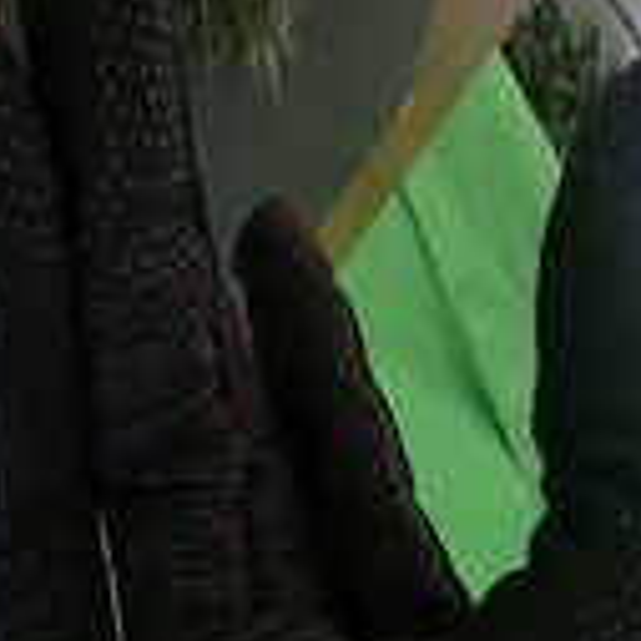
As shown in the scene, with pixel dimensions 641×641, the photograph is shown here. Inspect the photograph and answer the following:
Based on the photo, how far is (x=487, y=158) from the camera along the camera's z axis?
4.499ft

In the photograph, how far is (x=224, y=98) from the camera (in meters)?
0.22

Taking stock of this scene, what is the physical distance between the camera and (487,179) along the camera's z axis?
1367 millimetres

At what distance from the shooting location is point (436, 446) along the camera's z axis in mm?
1323

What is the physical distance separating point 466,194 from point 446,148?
76mm

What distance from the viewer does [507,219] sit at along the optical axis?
1.36 meters

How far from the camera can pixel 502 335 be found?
1.34 metres

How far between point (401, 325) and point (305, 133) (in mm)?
1057

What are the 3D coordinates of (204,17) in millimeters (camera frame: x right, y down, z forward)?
(-39, -57, 187)

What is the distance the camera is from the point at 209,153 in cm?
23.4

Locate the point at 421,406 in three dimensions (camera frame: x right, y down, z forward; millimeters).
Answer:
(224, 109, 1328)

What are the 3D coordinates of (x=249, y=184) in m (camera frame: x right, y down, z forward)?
(-0.036, -0.038, 0.282)

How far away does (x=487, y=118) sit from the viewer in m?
1.38

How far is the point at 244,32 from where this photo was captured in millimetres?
211

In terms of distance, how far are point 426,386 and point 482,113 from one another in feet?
1.27
